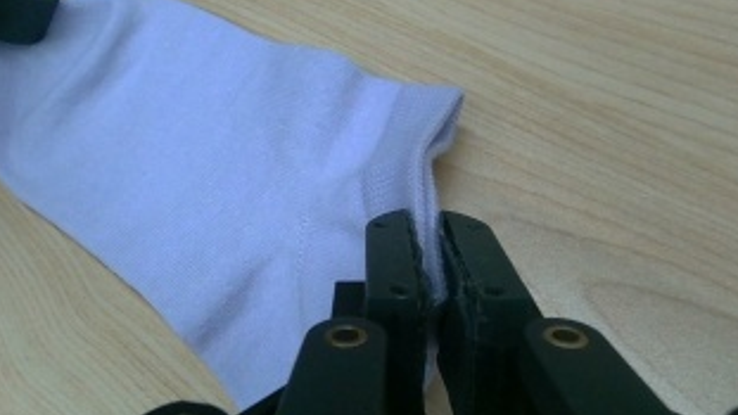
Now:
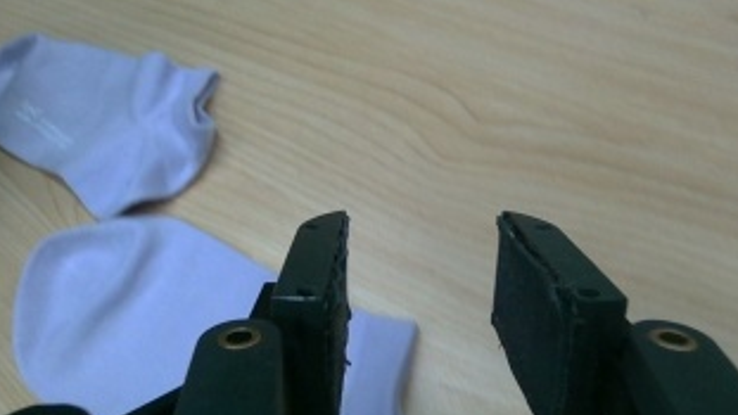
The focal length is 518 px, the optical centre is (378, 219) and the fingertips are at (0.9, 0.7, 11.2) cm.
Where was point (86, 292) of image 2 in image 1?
[56, 74]
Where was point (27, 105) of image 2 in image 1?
out of view
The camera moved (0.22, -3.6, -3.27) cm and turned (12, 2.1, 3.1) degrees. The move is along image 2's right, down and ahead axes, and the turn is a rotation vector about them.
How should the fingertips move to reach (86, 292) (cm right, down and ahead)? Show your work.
In image 1: (56, 74)
Lens distortion: small
With the camera's turn undone = (56, 74) rotated by (-12, -2.1, -3.1) degrees = (36, 202)
Disparity in y = 202 - 292 = -90 px
Pixels from centre = 202 - 219 = -17 px
Depth = (focal length * move down - pixels from centre * move ahead) / disparity = (518 * (-3.6) - (-17) * (-3.27)) / (-90) = (-1864.8 - 55.59) / (-90) = -1920.39 / (-90) = 21.3 cm
Right of the camera = (x - centre x) * depth / focal length = (86 - 378) * 21.3 / 518 = -12.0 cm
Down from the camera = (y - centre y) * depth / focal length = (292 - 219) * 21.3 / 518 = 3.0 cm
From the fingertips = (right, down, depth) - fingertips = (-12.0, 3.0, 21.3) - (0.9, 0.7, 11.2) = (-12.9, 2.3, 10.1) cm
Between the fingers? no
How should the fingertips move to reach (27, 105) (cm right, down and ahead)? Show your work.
In image 1: out of view, so can't triangulate
Estimated depth: about 27.7 cm
Right of the camera: about -19.0 cm
Down from the camera: about -6.2 cm
From the fingertips = (right, down, depth) - fingertips = (-19.0, -6.2, 27.7) - (0.9, 0.7, 11.2) = (-19.9, -6.9, 16.5) cm
Between the fingers? no
